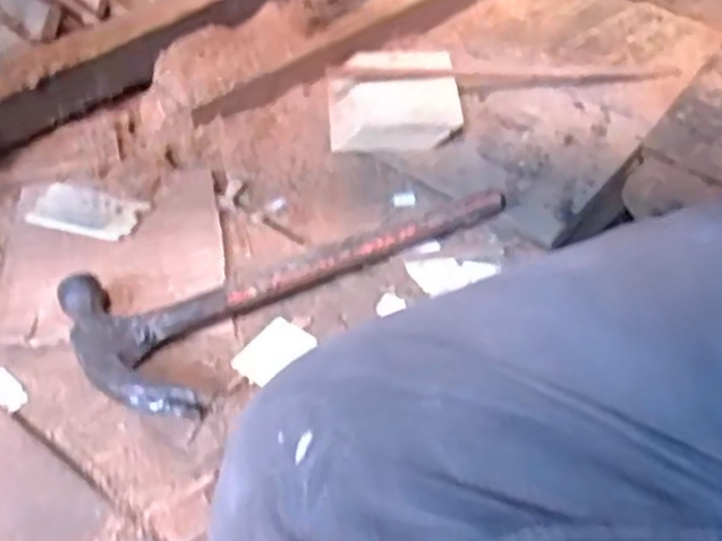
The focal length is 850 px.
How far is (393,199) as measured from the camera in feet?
2.18

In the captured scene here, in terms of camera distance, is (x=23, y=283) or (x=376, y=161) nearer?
(x=23, y=283)

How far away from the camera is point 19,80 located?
0.63 metres

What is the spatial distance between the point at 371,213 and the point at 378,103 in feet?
0.34

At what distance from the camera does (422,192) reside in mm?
666

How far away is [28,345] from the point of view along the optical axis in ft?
1.85

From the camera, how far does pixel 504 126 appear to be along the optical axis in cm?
72.0

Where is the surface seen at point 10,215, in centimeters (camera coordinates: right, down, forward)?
(-26.3, -4.2, 64.7)

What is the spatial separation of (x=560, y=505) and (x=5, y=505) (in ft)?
1.13

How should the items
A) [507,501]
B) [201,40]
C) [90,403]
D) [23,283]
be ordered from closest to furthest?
[507,501]
[90,403]
[23,283]
[201,40]

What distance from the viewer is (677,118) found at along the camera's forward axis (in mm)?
729

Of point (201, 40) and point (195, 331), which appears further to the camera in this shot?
point (201, 40)

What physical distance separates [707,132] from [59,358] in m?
0.55

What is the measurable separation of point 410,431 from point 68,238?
43.2cm

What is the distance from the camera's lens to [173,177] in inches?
26.38

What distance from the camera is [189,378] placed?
1.784 ft

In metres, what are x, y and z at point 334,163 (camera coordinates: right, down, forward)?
(-0.021, -0.089, 0.696)

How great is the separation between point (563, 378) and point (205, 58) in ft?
1.66

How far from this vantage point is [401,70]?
72.3 cm

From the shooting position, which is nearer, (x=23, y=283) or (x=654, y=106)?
(x=23, y=283)

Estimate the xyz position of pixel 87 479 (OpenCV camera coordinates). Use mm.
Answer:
(-157, 119, 501)

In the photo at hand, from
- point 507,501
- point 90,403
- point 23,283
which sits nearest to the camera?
point 507,501

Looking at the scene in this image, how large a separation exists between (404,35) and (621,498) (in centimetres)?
62.6
